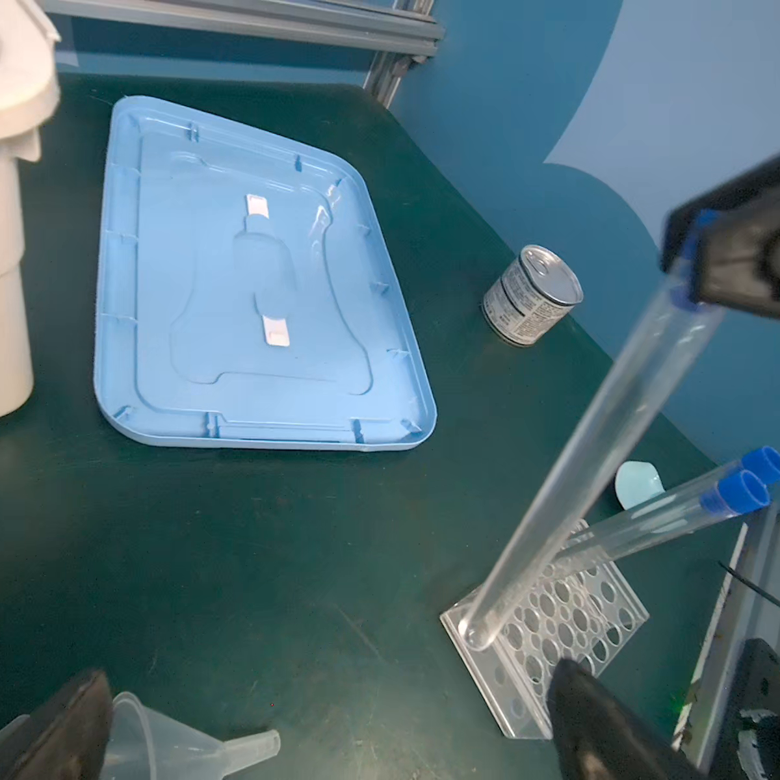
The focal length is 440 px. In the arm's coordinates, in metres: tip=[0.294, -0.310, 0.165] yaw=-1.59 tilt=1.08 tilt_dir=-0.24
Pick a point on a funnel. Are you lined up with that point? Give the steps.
Funnel: at (156, 749)
Spot straight below the gripper: (208, 716)
Gap right in the picture ≈ -0.022 m
Gap up in the picture ≈ -0.011 m
Picture right, in the arm's axes = (cos(yaw), sin(yaw)) = (cos(-1.59), sin(-1.59)) = (-0.019, -1.000)
Picture up, in the arm's axes = (-sin(yaw), cos(yaw)) = (1.000, -0.019)
Move = gap right · picture right + gap up · picture up = -0.022 · (-0.019, -1.000) + (-0.011) · (1.000, -0.019) = (-0.011, 0.022) m
New position = tip + move = (0.294, -0.310) + (-0.011, 0.022) = (0.283, -0.288) m
Distance to move = √((-0.011)² + 0.022²) = 0.025 m
Lined up (within 0.02 m)? 0.025 ≥ 0.02, so no
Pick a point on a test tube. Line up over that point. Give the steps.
Test tube: at (676, 326)
Spot straight below the gripper: (208, 716)
Gap right in the picture ≈ 0.073 m
Gap up in the picture ≈ 0.071 m
Picture right, in the arm's axes = (cos(yaw), sin(yaw)) = (cos(-1.59), sin(-1.59)) = (-0.019, -1.000)
Picture up, in the arm's axes = (-sin(yaw), cos(yaw)) = (1.000, -0.019)
Move = gap right · picture right + gap up · picture up = 0.073 · (-0.019, -1.000) + 0.071 · (1.000, -0.019) = (0.070, -0.074) m
New position = tip + move = (0.294, -0.310) + (0.070, -0.074) = (0.364, -0.384) m
Distance to move = √(0.070² + (-0.074)²) = 0.102 m
Lined up before moving (within 0.02 m)? 0.102 ≥ 0.02, so no
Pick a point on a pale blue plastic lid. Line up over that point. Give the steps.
Pale blue plastic lid: at (243, 239)
Spot straight below the gripper: (208, 716)
Gap right in the picture ≈ -0.016 m (as if seen from straight overhead; perspective puts the point's pixel right of the landing spot)
Gap up in the picture ≈ 0.322 m
Picture right, in the arm's axes = (cos(yaw), sin(yaw)) = (cos(-1.59), sin(-1.59)) = (-0.019, -1.000)
Picture up, in the arm's axes = (-sin(yaw), cos(yaw)) = (1.000, -0.019)
Move = gap right · picture right + gap up · picture up = -0.016 · (-0.019, -1.000) + 0.322 · (1.000, -0.019) = (0.322, 0.010) m
New position = tip + move = (0.294, -0.310) + (0.322, 0.010) = (0.616, -0.300) m
Distance to move = √(0.322² + 0.010²) = 0.322 m
Lined up before moving (within 0.02 m)? 0.322 ≥ 0.02, so no
